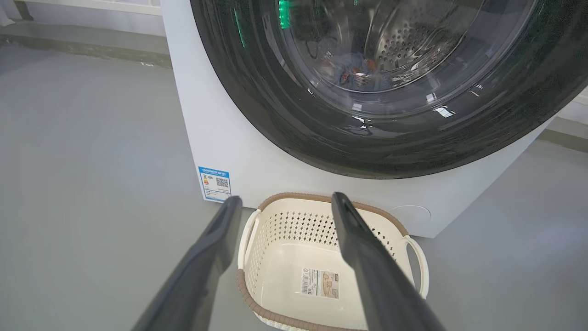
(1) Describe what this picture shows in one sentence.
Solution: A gripper's two dark fingers reach toward a cream basket with a brown rim, which sits on a grey floor in front of a white front-loading washing machine with a dark round door.
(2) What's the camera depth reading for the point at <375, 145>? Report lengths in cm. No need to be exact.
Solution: 34
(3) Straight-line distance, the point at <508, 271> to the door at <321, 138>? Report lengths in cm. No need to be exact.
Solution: 59
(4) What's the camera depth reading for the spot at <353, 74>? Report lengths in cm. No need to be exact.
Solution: 32
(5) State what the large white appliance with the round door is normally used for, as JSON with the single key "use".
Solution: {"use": "washing clothes"}
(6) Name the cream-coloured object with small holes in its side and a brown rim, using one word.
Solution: Basket
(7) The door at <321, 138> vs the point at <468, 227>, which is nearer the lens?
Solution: door at <321, 138>
